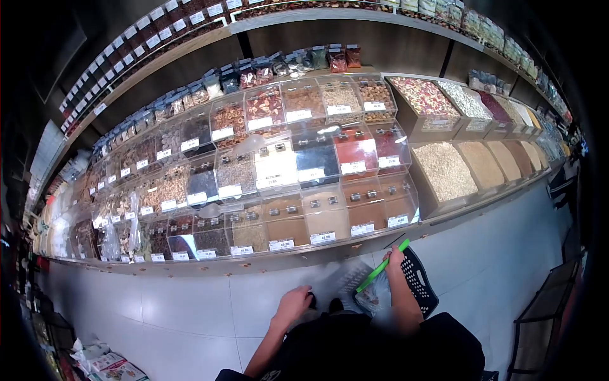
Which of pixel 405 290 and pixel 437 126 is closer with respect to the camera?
pixel 405 290

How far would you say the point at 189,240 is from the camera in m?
0.805

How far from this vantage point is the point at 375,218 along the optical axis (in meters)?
0.815

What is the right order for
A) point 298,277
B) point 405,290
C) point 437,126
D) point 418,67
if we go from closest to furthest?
point 405,290 → point 437,126 → point 418,67 → point 298,277

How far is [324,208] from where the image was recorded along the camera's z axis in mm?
772

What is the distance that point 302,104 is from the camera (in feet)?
2.627

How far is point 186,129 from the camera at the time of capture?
0.844 meters

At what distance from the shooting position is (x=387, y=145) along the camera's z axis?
2.804 ft

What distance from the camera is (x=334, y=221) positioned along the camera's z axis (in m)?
0.782

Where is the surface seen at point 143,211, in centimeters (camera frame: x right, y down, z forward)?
(-79.8, 5.5, 80.2)

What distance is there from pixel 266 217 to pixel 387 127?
719 millimetres

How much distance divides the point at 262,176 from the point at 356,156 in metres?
0.389

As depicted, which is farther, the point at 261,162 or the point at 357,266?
the point at 357,266

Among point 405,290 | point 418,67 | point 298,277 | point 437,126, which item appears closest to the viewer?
point 405,290

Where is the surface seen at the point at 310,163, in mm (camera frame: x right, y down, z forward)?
(61, -148, 756)

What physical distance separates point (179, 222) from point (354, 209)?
85.4cm

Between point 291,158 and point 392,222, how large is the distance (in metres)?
0.499

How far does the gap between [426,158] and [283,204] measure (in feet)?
2.280

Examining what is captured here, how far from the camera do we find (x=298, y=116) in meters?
0.750

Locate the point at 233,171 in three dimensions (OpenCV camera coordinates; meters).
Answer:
(-0.261, -0.124, 0.794)

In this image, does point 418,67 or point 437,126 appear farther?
point 418,67

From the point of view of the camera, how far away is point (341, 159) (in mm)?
744

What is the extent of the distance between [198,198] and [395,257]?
0.826 metres
